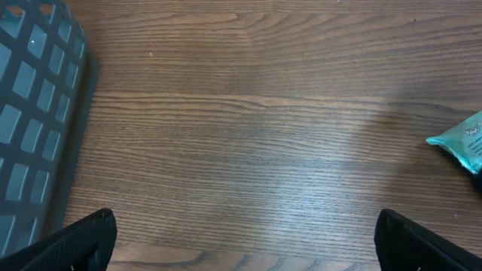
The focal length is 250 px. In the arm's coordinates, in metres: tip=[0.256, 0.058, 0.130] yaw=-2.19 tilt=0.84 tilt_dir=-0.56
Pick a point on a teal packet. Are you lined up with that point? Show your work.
Teal packet: at (461, 140)
Where the gripper would land if it went straight down: (250, 229)
Gap right in the image ≈ 0.187 m
Gap up in the image ≈ 0.074 m
Image right, in the arm's axes = (cos(yaw), sin(yaw)) = (cos(-2.19), sin(-2.19)) = (-0.580, -0.814)
Image up, in the arm's axes = (-sin(yaw), cos(yaw)) = (0.814, -0.580)
Move = gap right * image right + gap up * image up = 0.187 * (-0.580, -0.814) + 0.074 * (0.814, -0.580) = (-0.048, -0.195) m
Target = tip + move = (0.256, 0.058) + (-0.048, -0.195) = (0.208, -0.137) m
Distance to move = sqrt((-0.048)^2 + (-0.195)^2) = 0.201 m
Lined up (within 0.02 m)? 0.201 >= 0.02, so no
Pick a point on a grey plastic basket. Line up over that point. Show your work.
Grey plastic basket: at (47, 65)
Where the gripper would land if it went straight down: (250, 229)
Gap right in the image ≈ -0.167 m
Gap up in the image ≈ 0.125 m
Image right, in the arm's axes = (cos(yaw), sin(yaw)) = (cos(-2.19), sin(-2.19)) = (-0.580, -0.814)
Image up, in the arm's axes = (-sin(yaw), cos(yaw)) = (0.814, -0.580)
Move = gap right * image right + gap up * image up = -0.167 * (-0.580, -0.814) + 0.125 * (0.814, -0.580) = (0.199, 0.063) m
Target = tip + move = (0.256, 0.058) + (0.199, 0.063) = (0.455, 0.121) m
Distance to move = sqrt(0.199^2 + 0.063^2) = 0.209 m
Lined up already (within 0.02 m)? 0.209 >= 0.02, so no
